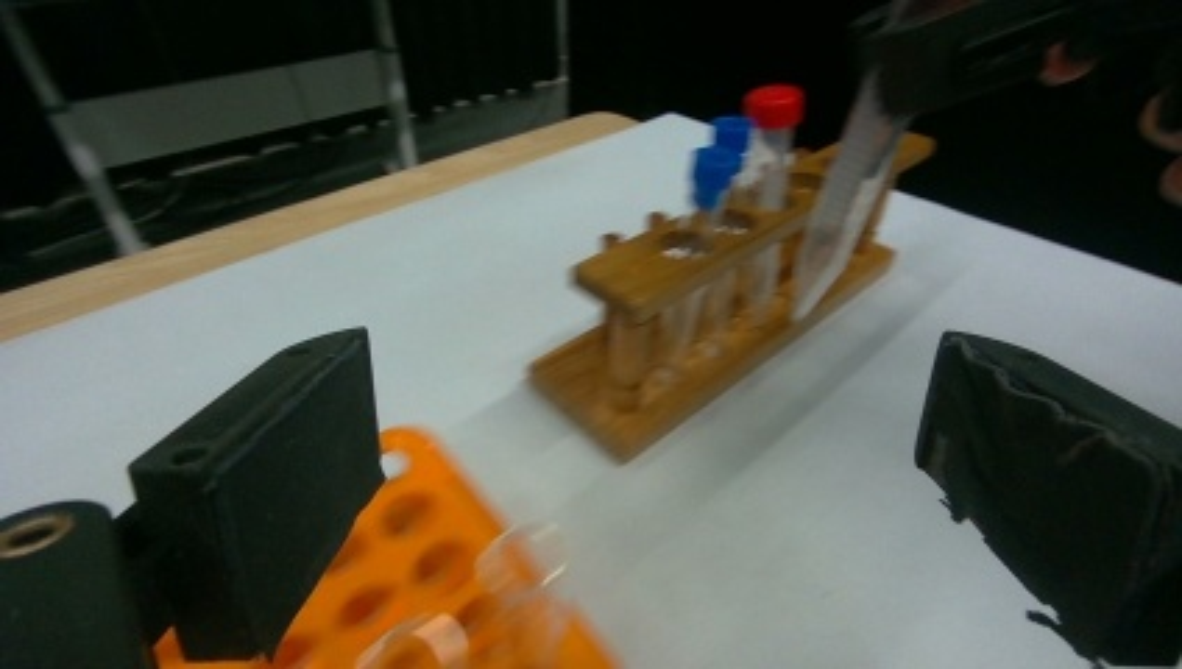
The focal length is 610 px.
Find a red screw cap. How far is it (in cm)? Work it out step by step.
Position in the image: (773, 104)
Opposite edges: (745, 105), (804, 105)
Size in the image = 804 − 745 = 59 px
Real size ≈ 2.3 cm
Distance = focal length × real size ÷ size in the image = 610 × 2.3 ÷ 59 = 23.8 cm
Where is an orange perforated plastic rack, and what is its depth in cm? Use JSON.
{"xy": [400, 575], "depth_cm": 17.1}
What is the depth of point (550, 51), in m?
2.540
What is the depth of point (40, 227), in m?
1.660
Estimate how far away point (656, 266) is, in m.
0.231
